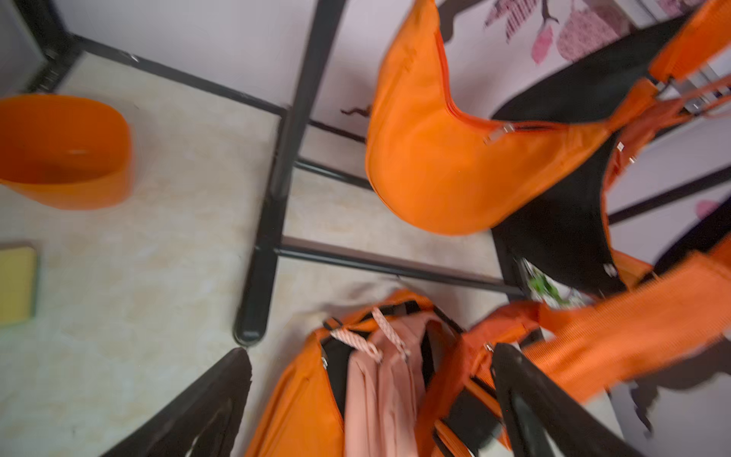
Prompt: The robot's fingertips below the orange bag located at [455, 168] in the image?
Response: yes

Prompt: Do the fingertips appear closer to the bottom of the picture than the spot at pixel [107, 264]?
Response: yes

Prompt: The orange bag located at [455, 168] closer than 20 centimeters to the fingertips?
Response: no

